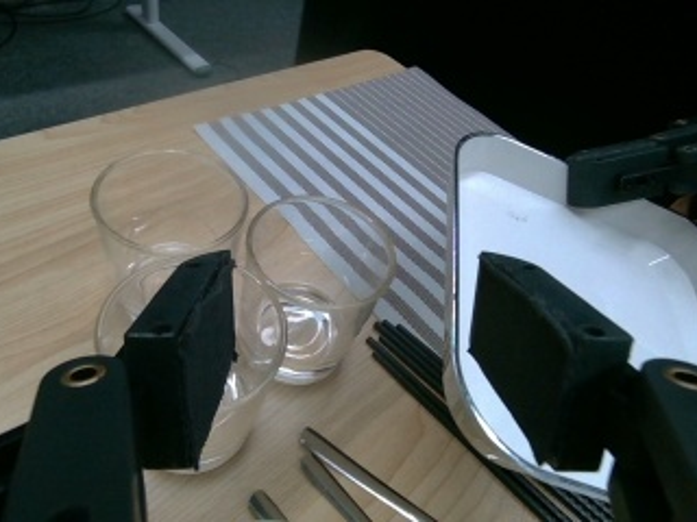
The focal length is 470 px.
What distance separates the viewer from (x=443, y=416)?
27.9cm

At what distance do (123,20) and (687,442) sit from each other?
206.2 centimetres

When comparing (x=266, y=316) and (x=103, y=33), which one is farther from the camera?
(x=103, y=33)

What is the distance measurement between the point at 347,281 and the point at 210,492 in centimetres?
13.2

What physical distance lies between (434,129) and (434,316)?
0.785 ft

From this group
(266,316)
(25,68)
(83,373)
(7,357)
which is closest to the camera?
(83,373)

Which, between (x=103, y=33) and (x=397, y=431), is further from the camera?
(x=103, y=33)

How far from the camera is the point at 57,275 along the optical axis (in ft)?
0.885

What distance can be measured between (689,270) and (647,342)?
57mm

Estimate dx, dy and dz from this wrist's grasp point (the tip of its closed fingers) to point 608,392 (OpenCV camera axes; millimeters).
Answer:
(37, 12, -42)

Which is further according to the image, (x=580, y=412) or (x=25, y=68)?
(x=25, y=68)

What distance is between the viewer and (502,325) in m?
0.089

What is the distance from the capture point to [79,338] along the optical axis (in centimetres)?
24.9

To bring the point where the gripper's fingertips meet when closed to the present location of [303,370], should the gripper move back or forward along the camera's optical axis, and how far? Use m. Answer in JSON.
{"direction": "forward", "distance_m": 0.144}

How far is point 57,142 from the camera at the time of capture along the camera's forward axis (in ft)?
1.112

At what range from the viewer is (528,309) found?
0.266 ft

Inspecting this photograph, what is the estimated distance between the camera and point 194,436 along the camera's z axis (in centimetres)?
7.1

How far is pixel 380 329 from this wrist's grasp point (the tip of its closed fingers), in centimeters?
19.6

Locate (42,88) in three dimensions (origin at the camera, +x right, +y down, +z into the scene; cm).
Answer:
(-90.5, -51.3, 132.1)

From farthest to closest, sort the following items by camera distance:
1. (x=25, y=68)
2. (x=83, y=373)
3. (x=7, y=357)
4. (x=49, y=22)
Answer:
(x=49, y=22)
(x=25, y=68)
(x=7, y=357)
(x=83, y=373)

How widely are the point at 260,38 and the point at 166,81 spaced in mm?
522

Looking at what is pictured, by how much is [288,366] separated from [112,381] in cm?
19.7

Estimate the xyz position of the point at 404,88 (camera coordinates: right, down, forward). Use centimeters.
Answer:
(6.1, -19.3, 53.3)

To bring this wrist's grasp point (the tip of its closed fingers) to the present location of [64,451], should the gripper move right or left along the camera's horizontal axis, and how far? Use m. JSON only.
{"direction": "left", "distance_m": 0.032}

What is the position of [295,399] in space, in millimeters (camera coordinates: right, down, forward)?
(-30, 77, 263)

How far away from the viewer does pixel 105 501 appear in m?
0.046

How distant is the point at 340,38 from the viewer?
1311mm
